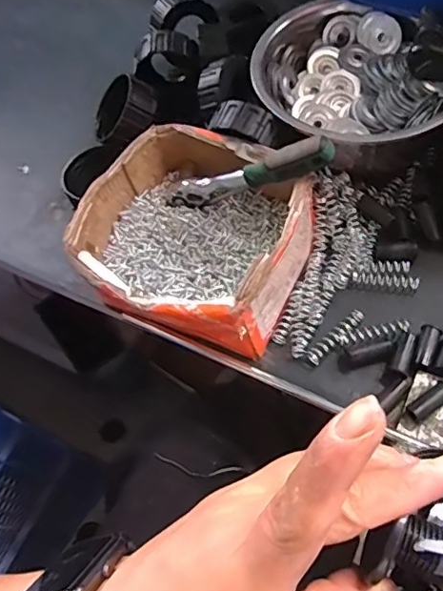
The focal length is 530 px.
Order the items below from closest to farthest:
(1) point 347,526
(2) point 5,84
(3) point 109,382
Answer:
(1) point 347,526 < (2) point 5,84 < (3) point 109,382

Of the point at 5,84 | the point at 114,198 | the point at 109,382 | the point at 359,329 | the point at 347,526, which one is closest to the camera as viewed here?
the point at 347,526

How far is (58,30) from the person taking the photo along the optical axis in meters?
0.644

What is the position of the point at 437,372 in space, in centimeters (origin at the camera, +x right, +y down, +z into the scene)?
(15.5, 5.5, 36.1)

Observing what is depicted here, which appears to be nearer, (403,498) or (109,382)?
(403,498)

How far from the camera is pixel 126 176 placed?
43.7 centimetres

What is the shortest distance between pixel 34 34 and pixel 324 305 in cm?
48.9

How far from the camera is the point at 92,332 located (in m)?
0.859

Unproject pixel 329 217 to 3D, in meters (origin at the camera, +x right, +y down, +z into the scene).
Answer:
(0.089, -0.062, 0.426)

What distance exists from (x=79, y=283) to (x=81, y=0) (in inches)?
15.35

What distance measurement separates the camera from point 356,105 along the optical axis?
1.503 ft

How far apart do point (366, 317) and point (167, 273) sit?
159mm

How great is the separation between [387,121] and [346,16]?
119 mm

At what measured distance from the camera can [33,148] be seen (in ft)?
1.843

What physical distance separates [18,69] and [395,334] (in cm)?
51.1

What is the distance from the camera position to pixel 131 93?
1.599 ft

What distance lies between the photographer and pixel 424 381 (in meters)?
0.364

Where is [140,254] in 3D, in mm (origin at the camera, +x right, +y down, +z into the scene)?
(-61, -31, 431)

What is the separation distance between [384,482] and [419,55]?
330 mm

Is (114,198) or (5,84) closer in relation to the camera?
(114,198)

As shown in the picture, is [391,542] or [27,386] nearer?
[391,542]

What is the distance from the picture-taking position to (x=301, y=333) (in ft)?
1.307

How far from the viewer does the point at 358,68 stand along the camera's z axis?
0.481m
